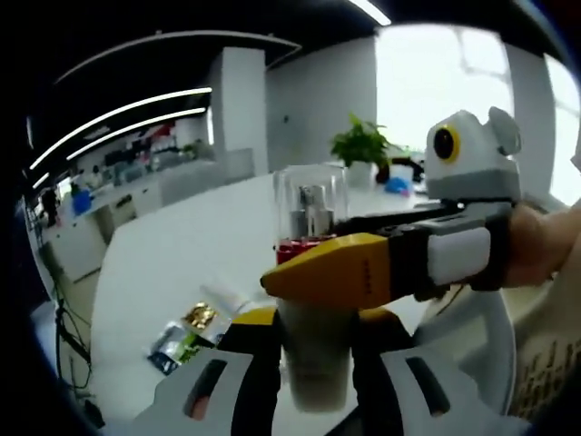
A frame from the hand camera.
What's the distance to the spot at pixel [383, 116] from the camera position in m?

1.96 m.

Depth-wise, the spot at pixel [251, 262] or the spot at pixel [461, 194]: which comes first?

The spot at pixel [461, 194].

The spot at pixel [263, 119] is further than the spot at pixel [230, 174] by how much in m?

0.74 m.

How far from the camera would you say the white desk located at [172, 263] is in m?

0.45 m.

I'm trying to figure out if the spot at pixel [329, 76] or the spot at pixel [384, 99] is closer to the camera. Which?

The spot at pixel [384, 99].

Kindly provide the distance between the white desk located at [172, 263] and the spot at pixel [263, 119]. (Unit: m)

2.75 m.

